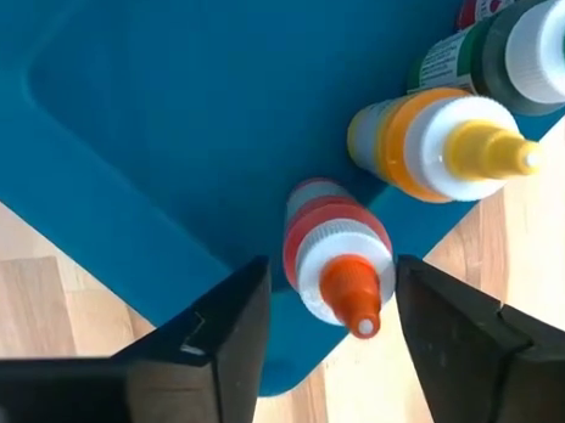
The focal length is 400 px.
**Question:** What's the camera depth reading for the spot at 9,242 (inches)? Use a full sentence.
**Answer:** From the viewpoint of this photo, the spot at 9,242 is 8.1 inches away.

**Question:** By what amount is the spot at 108,152 deeper than the spot at 334,221 (inches)? Use a full sentence.
**Answer:** Relative to the camera, the spot at 108,152 is deeper than the spot at 334,221 by 3.5 inches.

**Question:** dist the spot at 108,152 to the spot at 334,221 (inches)? Use a full sentence.
**Answer:** Between the spot at 108,152 and the spot at 334,221, the distance is 5.3 inches.

**Question:** How much more distant than the spot at 440,168 is the spot at 208,242 (inches)? Use a full sentence.
**Answer:** Relative to the spot at 440,168, the spot at 208,242 is further back by 4.1 inches.

**Question:** how far away is the spot at 496,34 from the camera in this shot
(in inches) Use a full sentence.
**Answer:** The spot at 496,34 lies at roughly 4.3 inches from the camera.

**Question:** Tell me how far it is between the spot at 520,218 and the spot at 440,168. (in inches) Use a full sentence.
**Answer:** Going straight from the spot at 520,218 to the spot at 440,168 covers 5.2 inches.

**Question:** the depth at the spot at 520,218 (inches)? Use a full sentence.
**Answer:** The camera's distance to the spot at 520,218 comes out to 7.8 inches.

